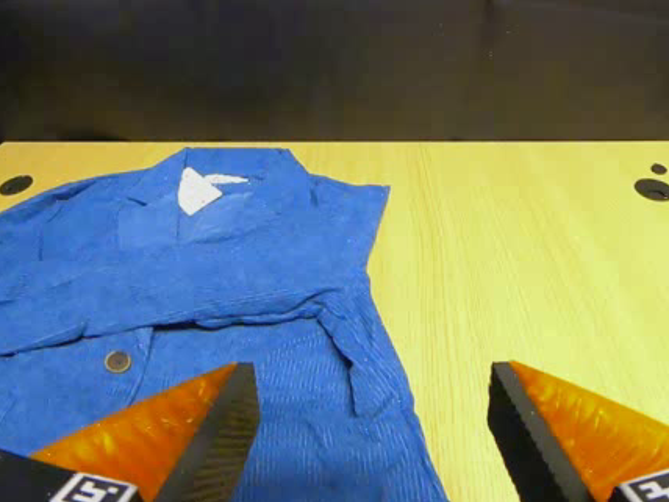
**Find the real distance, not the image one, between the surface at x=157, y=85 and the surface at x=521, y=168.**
About 0.494 metres, straight-line.

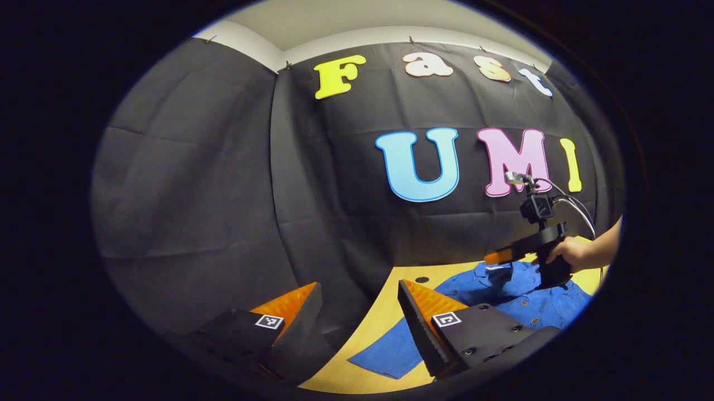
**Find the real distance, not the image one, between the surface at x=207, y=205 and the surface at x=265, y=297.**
About 0.434 metres, straight-line.

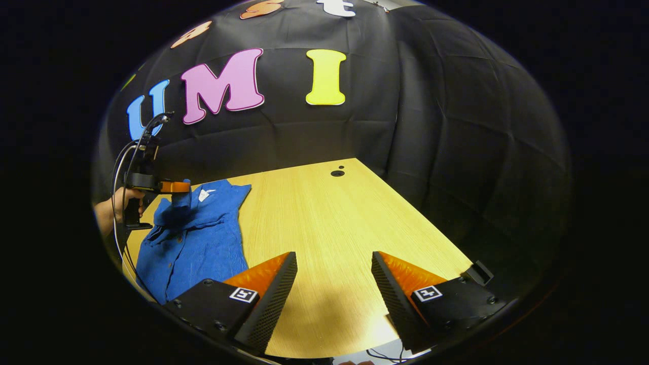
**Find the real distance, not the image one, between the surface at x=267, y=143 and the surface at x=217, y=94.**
About 0.323 metres, straight-line.

